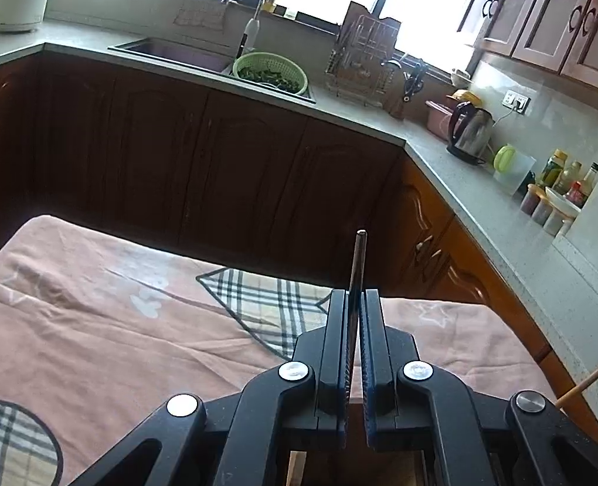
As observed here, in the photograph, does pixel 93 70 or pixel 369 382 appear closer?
pixel 369 382

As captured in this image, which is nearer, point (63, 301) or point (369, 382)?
point (369, 382)

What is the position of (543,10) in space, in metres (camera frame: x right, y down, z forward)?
(0.885, -0.858, 0.908)

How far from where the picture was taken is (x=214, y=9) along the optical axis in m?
1.318

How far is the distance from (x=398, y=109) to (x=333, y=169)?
1.773 feet

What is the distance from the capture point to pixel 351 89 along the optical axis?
4.806 ft

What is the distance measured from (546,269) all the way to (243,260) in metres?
1.090

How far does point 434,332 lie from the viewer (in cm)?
44.9

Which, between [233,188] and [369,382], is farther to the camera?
[233,188]

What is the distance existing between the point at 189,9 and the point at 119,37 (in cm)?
34.1

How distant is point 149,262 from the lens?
0.410 metres

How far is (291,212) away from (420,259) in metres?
0.532

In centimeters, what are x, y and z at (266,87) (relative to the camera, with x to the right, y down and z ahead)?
(-12.5, -53.3, 117.2)

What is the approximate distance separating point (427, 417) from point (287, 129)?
3.804 ft

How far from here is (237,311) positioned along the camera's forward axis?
0.399 metres

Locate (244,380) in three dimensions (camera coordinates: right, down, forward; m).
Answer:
(-0.055, 0.131, 0.327)

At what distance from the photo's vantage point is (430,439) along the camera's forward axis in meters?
0.069

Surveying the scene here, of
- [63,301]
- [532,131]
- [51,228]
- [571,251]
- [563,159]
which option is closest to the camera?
[63,301]

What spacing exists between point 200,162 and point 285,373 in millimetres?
1197

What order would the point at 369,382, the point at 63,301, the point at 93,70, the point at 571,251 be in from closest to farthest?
the point at 369,382 → the point at 63,301 → the point at 571,251 → the point at 93,70

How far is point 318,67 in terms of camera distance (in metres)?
1.492

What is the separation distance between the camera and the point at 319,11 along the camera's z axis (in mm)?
1512

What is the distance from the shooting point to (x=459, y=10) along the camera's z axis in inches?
57.73
